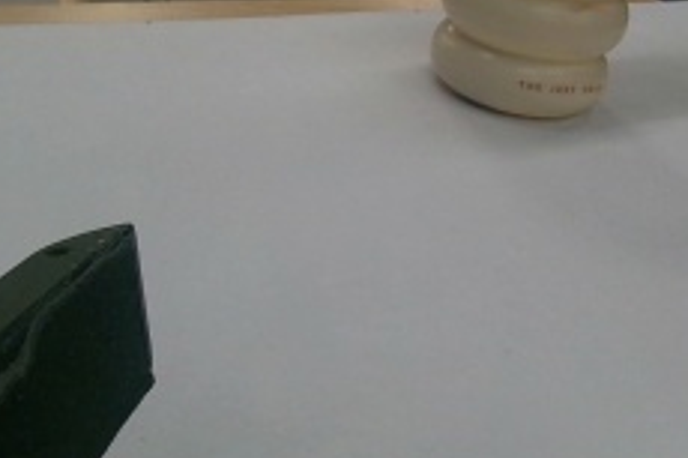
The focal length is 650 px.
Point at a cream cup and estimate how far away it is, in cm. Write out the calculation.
Position in the image: (545, 28)
Endpoints: (442, 0), (621, 36)
Span in pixels = √((621 - 442)² + (36 - 0)²) = 183 px
Real span ≈ 9.6 cm
Distance from the camera = focal length × real span / span in pixels = 650 × 9.6 / 183 = 34.1 cm
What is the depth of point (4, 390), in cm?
6.0
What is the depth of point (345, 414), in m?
0.178
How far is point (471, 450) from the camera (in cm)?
17.4
